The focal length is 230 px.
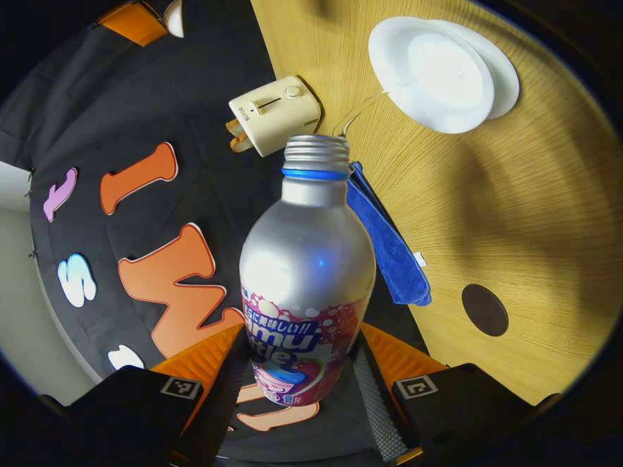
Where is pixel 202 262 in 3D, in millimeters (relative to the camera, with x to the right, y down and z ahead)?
(-267, 80, 506)

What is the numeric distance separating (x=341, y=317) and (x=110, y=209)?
0.730 meters

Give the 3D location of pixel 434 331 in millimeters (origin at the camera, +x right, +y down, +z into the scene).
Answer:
(286, 254, 417)

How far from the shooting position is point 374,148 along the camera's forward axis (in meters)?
0.273

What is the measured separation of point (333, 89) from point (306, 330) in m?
0.330

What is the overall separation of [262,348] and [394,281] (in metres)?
0.365

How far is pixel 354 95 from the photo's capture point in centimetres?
22.3

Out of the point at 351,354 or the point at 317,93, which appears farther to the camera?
the point at 317,93

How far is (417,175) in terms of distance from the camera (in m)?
0.215

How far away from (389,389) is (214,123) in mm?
614

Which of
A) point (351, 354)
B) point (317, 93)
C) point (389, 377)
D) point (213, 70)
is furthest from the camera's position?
point (213, 70)

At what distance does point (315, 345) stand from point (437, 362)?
6.3cm

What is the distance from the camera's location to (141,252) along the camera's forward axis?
0.503 meters

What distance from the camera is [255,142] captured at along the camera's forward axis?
0.366 m

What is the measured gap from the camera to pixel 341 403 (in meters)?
0.472

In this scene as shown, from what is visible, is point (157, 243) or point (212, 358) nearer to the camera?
point (212, 358)

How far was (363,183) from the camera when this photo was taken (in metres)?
0.366

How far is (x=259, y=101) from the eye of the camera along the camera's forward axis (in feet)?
1.047

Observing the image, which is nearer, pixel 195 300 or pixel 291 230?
pixel 291 230

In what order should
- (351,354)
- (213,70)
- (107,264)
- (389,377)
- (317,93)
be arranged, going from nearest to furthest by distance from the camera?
(389,377), (351,354), (317,93), (213,70), (107,264)

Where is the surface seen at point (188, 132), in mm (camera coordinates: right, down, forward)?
(-308, -291, 456)

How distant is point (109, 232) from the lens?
1.617 ft

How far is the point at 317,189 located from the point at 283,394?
14.0 centimetres
